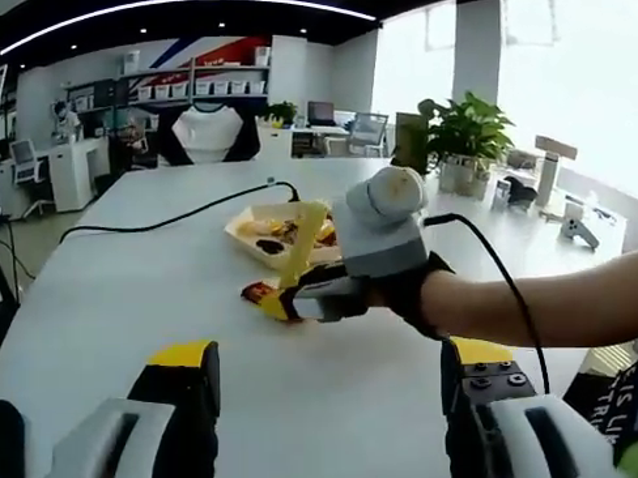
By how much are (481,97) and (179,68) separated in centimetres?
463.3

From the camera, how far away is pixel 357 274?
20.7cm

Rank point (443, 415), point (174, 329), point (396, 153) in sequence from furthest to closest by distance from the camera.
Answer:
point (396, 153)
point (174, 329)
point (443, 415)

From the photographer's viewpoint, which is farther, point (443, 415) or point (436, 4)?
point (436, 4)

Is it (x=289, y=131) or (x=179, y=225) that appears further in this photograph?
(x=289, y=131)

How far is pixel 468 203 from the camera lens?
74.6 centimetres

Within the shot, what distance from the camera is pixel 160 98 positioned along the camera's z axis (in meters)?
3.637

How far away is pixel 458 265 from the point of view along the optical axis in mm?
412

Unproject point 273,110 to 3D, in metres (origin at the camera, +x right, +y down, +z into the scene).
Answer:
(-0.557, -1.533, 3.014)

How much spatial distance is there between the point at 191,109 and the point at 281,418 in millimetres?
1208

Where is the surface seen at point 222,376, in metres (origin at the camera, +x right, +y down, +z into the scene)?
(-0.087, 0.124, 0.214)

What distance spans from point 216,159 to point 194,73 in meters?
3.989

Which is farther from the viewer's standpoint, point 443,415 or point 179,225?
point 179,225

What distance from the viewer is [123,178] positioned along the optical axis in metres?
0.812

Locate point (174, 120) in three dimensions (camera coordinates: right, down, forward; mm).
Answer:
(-624, -491, 977)

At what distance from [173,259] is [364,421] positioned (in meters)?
0.345

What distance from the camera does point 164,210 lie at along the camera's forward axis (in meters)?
0.549

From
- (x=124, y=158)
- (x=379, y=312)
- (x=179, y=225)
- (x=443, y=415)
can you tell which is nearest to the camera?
(x=443, y=415)

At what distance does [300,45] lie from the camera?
415.9 centimetres

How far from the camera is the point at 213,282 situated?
0.342 m

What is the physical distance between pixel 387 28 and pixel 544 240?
4133mm

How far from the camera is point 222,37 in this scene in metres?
3.756

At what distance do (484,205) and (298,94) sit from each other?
4.620 meters
